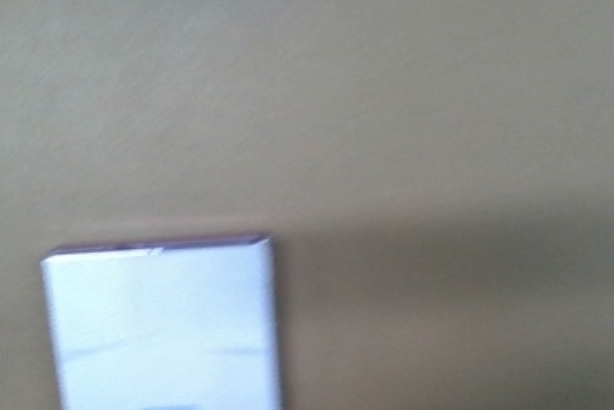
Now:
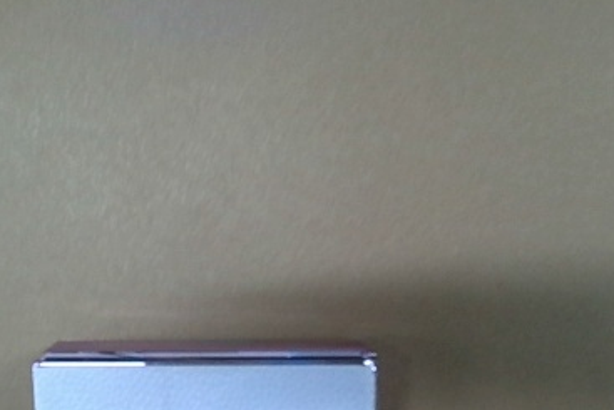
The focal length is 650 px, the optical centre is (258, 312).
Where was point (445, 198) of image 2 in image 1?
[347, 128]
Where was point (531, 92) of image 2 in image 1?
[407, 54]
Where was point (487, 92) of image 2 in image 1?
[377, 53]
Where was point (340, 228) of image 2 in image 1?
[275, 148]
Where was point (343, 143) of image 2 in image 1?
[277, 88]
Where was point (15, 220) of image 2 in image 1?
[48, 140]
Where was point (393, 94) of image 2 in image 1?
[312, 53]
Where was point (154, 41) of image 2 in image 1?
[145, 11]
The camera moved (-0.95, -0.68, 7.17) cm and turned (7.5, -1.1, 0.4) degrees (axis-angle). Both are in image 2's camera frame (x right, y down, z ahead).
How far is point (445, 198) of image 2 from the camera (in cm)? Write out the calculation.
Same point in image 1: (347, 128)
Lens distortion: small
Without the rotation = (347, 128) rotated by (-7.5, 1.1, -0.4) degrees = (356, 216)
Parallax in x = 356 - 445 = -89 px
Pixels from centre = 356 - 258 = 98 px
Depth = (focal length * move right - pixels from centre * move ahead) / parallax = (650 * (-0.95) - 98 * 7.17) / (-89) = (-617.5 - 702.66) / (-89) = -1320.16 / (-89) = 14.8 cm
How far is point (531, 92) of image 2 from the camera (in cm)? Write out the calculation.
Same point in image 1: (407, 54)
Lens distortion: small
Without the rotation = (407, 54) rotated by (-7.5, 1.1, -0.4) degrees = (412, 146)
Parallax in x = 412 - 531 = -119 px
Pixels from centre = 412 - 258 = 154 px
Depth = (focal length * move right - pixels from centre * move ahead) / parallax = (650 * (-0.95) - 154 * 7.17) / (-119) = (-617.5 - 1104.18) / (-119) = -1721.68 / (-119) = 14.5 cm
